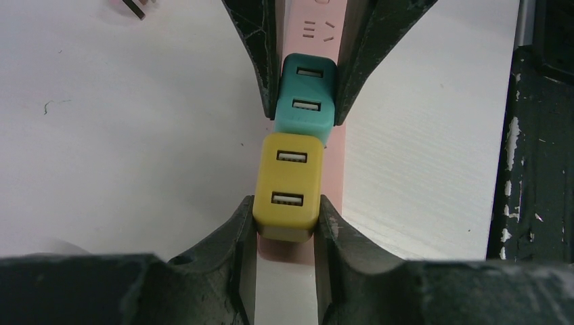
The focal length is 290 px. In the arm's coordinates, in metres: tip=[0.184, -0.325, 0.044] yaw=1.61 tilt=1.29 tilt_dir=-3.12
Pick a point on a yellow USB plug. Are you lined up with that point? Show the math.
Yellow USB plug: at (288, 189)
Spot straight below the gripper: (288, 199)
Error right in the picture ~ -0.001 m
Error up in the picture ~ -0.008 m, ignoring height (the point only appears above the landing spot because of the viewpoint)
Picture right, in the arm's axes = (cos(yaw), sin(yaw)) = (cos(1.61), sin(1.61)) = (-0.039, 0.999)
Picture up, in the arm's axes = (-sin(yaw), cos(yaw)) = (-0.999, -0.039)
Move = error right * picture right + error up * picture up = -0.001 * (-0.039, 0.999) + (-0.008) * (-0.999, -0.039) = (0.008, -0.001) m
New position = tip + move = (0.184, -0.325) + (0.008, -0.001) = (0.192, -0.326) m
Distance to move = sqrt(0.008**2 + (-0.001)**2) = 0.008 m
Lined up (within 0.02 m)? 0.008 < 0.02, so yes
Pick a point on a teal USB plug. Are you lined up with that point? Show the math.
Teal USB plug: at (305, 103)
Spot straight below the gripper: (288, 199)
Error right in the picture ~ 0.007 m
Error up in the picture ~ 0.031 m
Picture right, in the arm's axes = (cos(yaw), sin(yaw)) = (cos(1.61), sin(1.61)) = (-0.039, 0.999)
Picture up, in the arm's axes = (-sin(yaw), cos(yaw)) = (-0.999, -0.039)
Move = error right * picture right + error up * picture up = 0.007 * (-0.039, 0.999) + 0.031 * (-0.999, -0.039) = (-0.031, 0.006) m
New position = tip + move = (0.184, -0.325) + (-0.031, 0.006) = (0.153, -0.319) m
Distance to move = sqrt((-0.031)**2 + 0.006**2) = 0.032 m
Lined up (within 0.02 m)? 0.032 >= 0.02, so no
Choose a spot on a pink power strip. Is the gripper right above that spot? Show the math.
Pink power strip: at (315, 18)
Spot straight below the gripper: (288, 199)
Error right in the picture ~ 0.021 m
Error up in the picture ~ 0.131 m
Picture right, in the arm's axes = (cos(yaw), sin(yaw)) = (cos(1.61), sin(1.61)) = (-0.039, 0.999)
Picture up, in the arm's axes = (-sin(yaw), cos(yaw)) = (-0.999, -0.039)
Move = error right * picture right + error up * picture up = 0.021 * (-0.039, 0.999) + 0.131 * (-0.999, -0.039) = (-0.132, 0.016) m
New position = tip + move = (0.184, -0.325) + (-0.132, 0.016) = (0.052, -0.309) m
Distance to move = sqrt((-0.132)**2 + 0.016**2) = 0.133 m
Lined up (within 0.02 m)? 0.133 >= 0.02, so no
